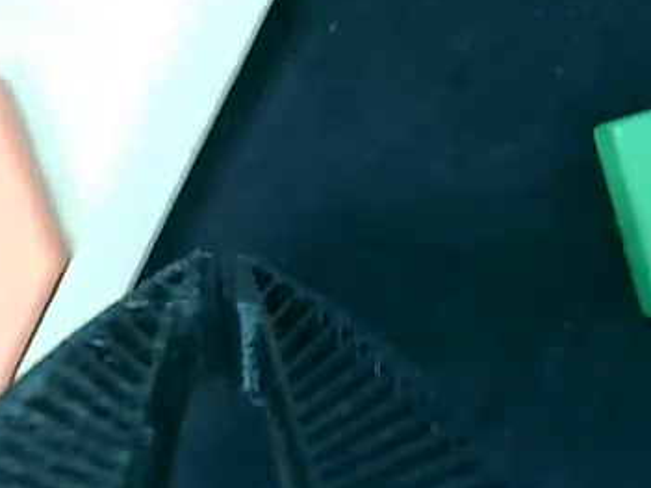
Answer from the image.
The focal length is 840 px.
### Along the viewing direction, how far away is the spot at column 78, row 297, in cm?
14.3 cm

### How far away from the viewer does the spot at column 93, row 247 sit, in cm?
14.2 cm

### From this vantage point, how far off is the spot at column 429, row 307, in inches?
5.9 in

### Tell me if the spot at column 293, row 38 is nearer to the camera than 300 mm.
yes

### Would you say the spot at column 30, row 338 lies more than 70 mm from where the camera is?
yes

